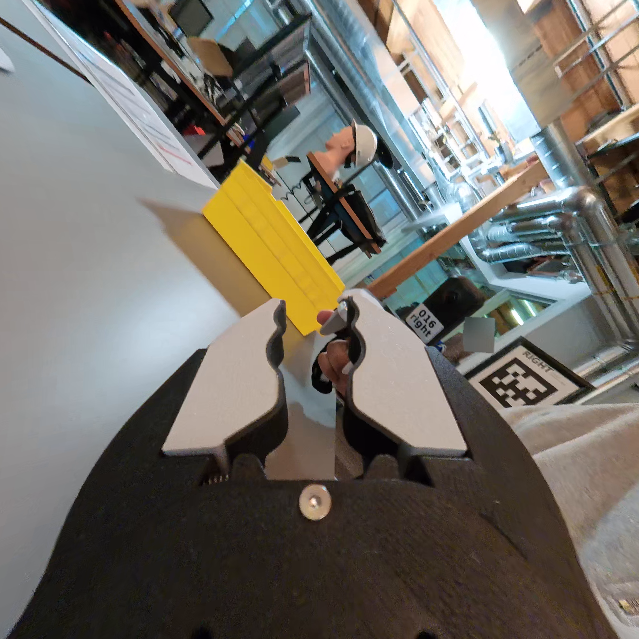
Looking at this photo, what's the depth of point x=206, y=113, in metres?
2.386
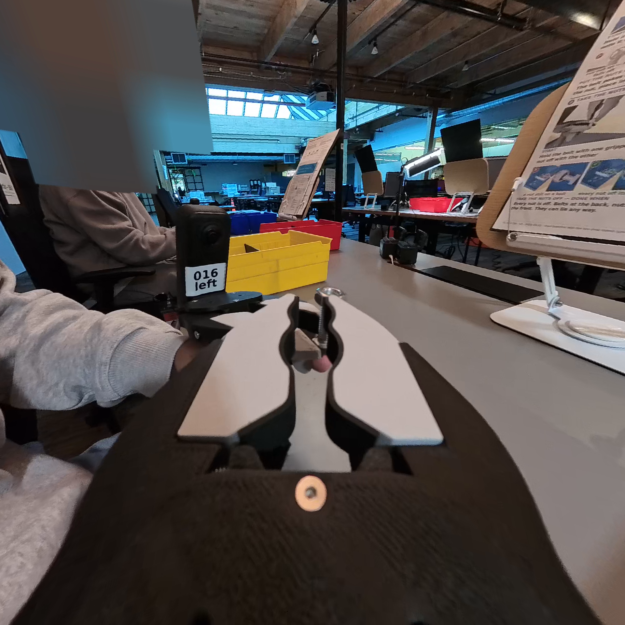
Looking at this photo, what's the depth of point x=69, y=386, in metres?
0.271
